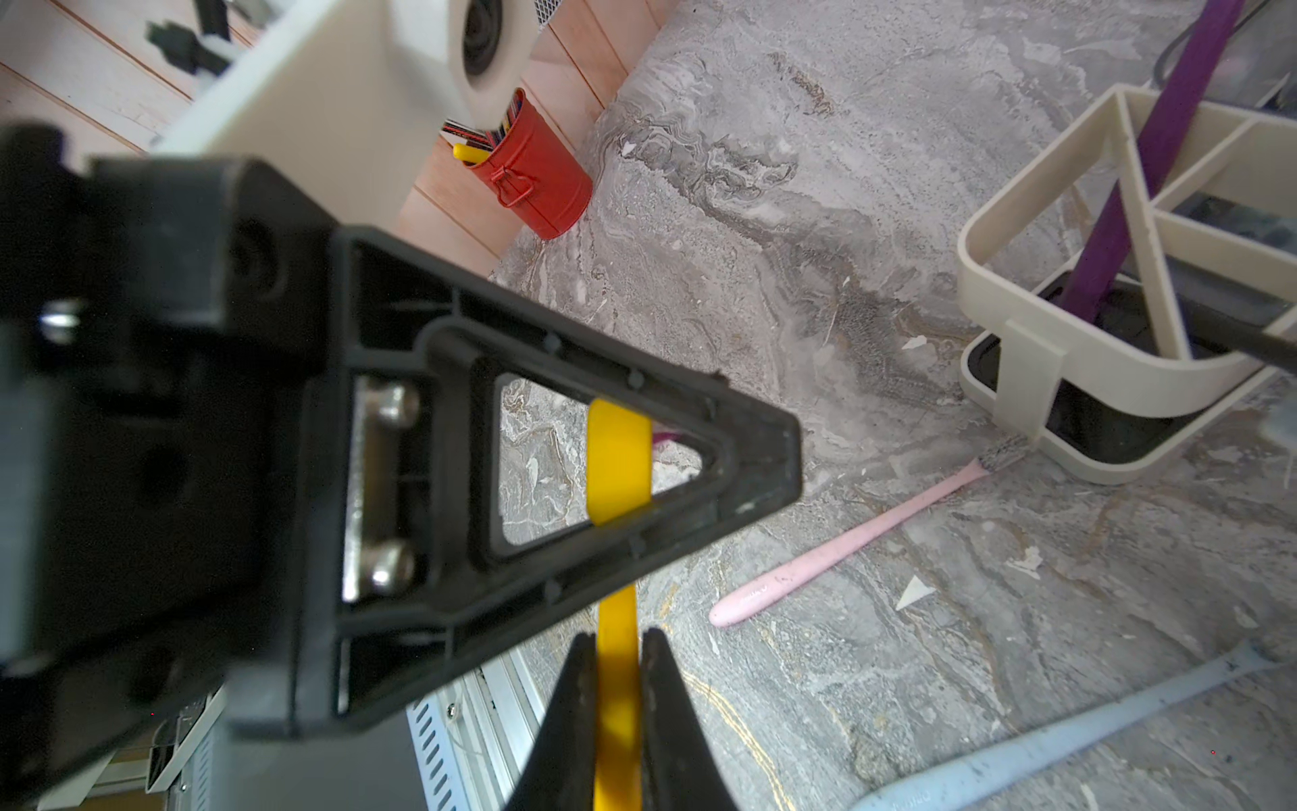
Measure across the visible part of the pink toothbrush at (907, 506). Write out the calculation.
Real span ≈ 18.9 cm
Edge pixels: (711, 622), (1024, 438)
Span in pixels = √((1024 − 711)² + (622 − 438)²) = 363 px
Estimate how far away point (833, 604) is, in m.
0.25
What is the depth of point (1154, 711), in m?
0.17
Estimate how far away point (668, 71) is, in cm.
54.5
